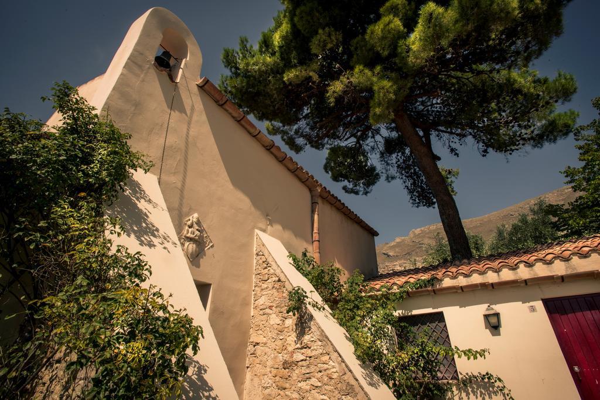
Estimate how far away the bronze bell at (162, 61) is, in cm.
508.2
